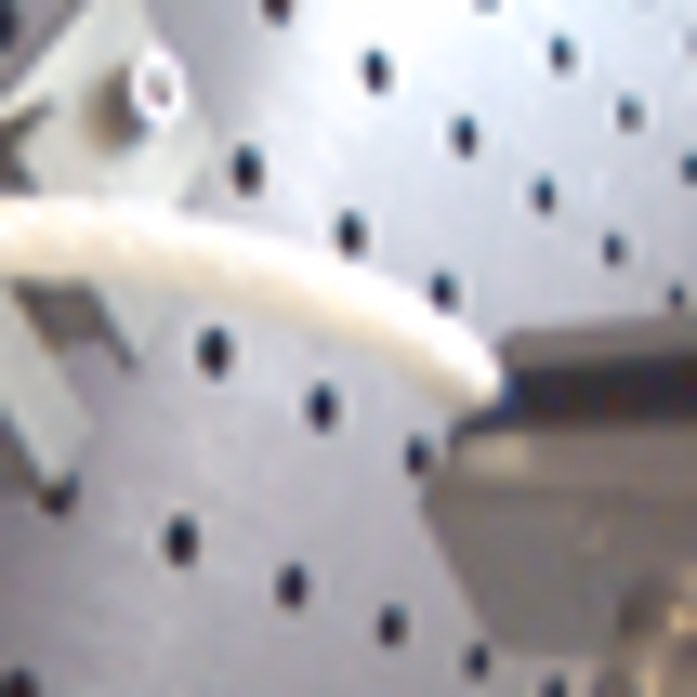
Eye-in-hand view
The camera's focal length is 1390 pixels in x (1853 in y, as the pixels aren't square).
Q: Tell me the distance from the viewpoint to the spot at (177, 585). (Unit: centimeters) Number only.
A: 22.3
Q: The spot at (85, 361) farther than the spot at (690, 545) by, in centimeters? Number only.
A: 10.4
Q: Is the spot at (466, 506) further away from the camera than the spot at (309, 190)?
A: nope
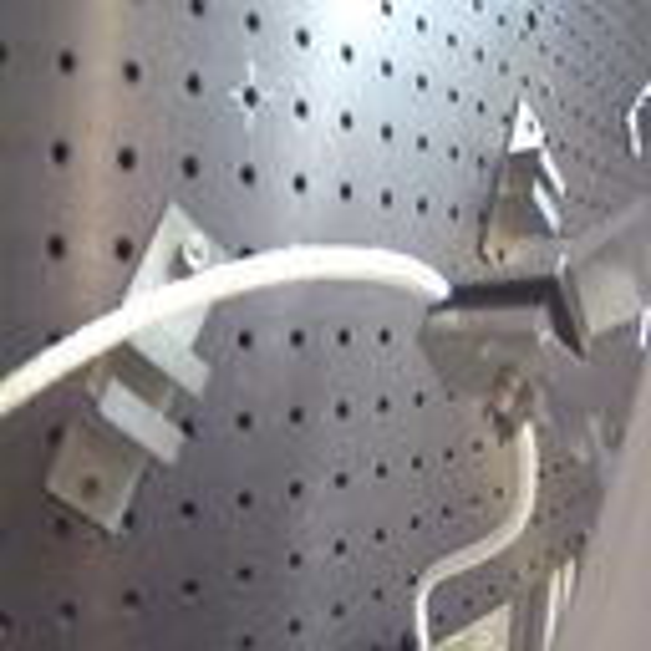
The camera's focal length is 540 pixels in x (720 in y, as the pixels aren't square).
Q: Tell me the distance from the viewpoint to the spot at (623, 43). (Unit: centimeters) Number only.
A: 43.7
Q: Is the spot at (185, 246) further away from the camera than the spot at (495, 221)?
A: nope
